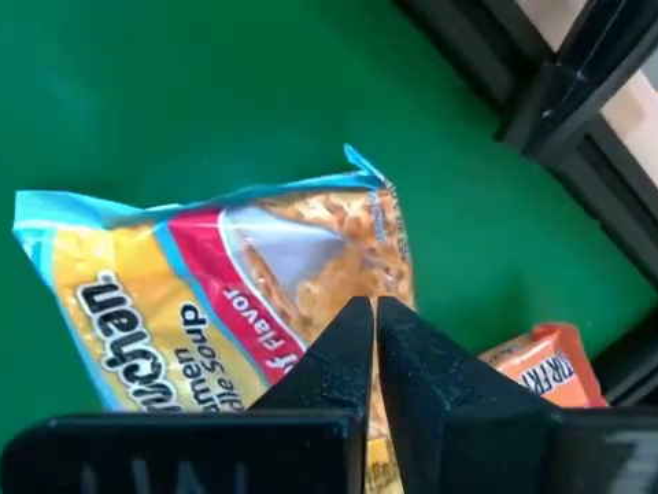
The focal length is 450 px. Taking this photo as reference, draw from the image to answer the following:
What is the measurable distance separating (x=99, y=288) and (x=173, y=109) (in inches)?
2.27

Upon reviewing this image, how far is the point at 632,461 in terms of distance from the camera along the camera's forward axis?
0.111 feet

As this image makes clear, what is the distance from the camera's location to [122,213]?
0.135 metres

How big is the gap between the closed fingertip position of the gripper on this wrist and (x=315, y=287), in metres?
0.025

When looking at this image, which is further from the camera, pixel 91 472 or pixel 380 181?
pixel 380 181

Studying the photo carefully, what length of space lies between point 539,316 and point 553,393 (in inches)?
1.34

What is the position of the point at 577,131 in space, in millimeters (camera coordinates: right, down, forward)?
(74, -34, 129)

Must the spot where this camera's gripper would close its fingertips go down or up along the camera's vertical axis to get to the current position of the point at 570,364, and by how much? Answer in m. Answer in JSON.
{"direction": "down", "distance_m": 0.028}

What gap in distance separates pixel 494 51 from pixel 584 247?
96mm

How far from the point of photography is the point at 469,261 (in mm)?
174

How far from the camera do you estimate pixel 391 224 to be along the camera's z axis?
0.403 ft

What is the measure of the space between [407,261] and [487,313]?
7.7 cm

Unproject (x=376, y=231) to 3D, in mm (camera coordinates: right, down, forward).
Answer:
(13, -4, 122)

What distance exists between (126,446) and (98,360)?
0.122 m

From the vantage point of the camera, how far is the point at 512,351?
0.175 metres

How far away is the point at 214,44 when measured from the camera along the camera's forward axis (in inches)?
5.01

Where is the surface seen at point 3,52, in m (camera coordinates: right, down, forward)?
(-0.089, -0.053, 0.122)

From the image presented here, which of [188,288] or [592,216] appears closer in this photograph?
[188,288]

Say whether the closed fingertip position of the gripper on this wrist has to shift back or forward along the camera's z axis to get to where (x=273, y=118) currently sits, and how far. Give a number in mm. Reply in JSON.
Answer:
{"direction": "forward", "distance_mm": 30}

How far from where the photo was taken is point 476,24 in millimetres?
122

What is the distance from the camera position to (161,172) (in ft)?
0.467

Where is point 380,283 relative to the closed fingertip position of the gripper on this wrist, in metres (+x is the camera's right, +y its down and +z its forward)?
(0.002, -0.008, 0.017)

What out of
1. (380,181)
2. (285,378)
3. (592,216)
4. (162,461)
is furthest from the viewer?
(592,216)

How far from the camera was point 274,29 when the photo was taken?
128 mm

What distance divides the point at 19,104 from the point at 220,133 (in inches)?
2.21

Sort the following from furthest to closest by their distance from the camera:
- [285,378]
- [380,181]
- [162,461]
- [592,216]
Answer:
[592,216] → [380,181] → [285,378] → [162,461]

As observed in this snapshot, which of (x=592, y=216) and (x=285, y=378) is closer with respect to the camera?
(x=285, y=378)
